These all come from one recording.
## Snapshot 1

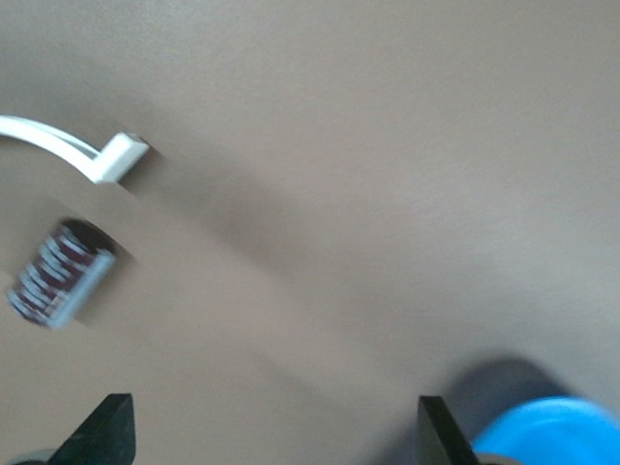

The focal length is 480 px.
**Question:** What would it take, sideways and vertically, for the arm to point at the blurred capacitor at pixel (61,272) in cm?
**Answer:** 9.9 to the left; 4.3 up

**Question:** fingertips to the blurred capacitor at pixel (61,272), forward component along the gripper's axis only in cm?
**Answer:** 5.4

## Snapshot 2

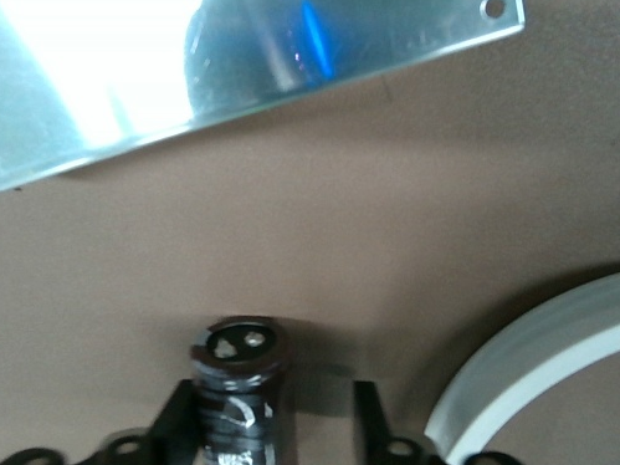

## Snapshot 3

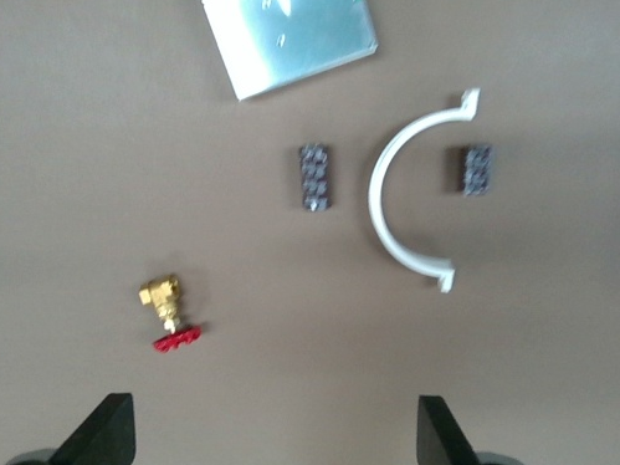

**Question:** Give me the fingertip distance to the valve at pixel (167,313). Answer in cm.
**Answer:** 36.2

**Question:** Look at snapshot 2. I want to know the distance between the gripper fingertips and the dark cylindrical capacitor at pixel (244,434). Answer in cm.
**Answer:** 3.2

